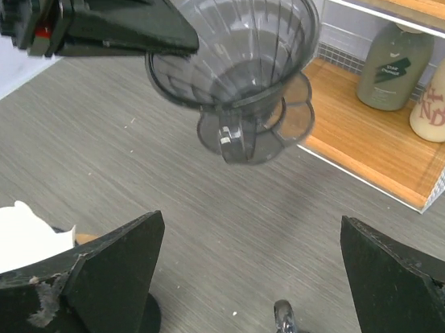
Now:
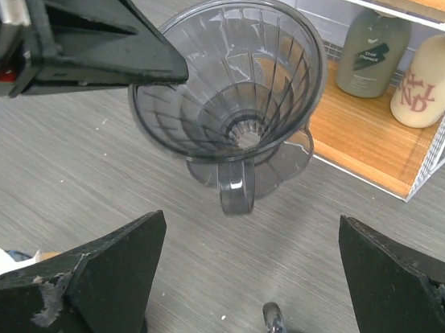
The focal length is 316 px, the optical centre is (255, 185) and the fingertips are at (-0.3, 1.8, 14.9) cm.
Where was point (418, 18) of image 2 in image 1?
[440, 32]
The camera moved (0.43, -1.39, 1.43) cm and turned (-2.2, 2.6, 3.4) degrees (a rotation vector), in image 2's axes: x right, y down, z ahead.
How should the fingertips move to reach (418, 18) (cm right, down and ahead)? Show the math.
Match in image 1: (440, 32)
Lens distortion: small
With the camera's turn undone = (440, 32) rotated by (2.2, -2.6, -3.4) degrees = (415, 10)
Shift in y = 10 - 18 = -8 px, too small to triangulate
Estimated depth ≈ 26.2 cm
Right of the camera ≈ 13.7 cm
Down from the camera ≈ -14.1 cm
From the fingertips = (right, down, depth) - fingertips = (13.7, -14.1, 26.2) - (-0.3, 1.8, 14.9) = (14.0, -15.9, 11.3) cm
Between the fingers? no
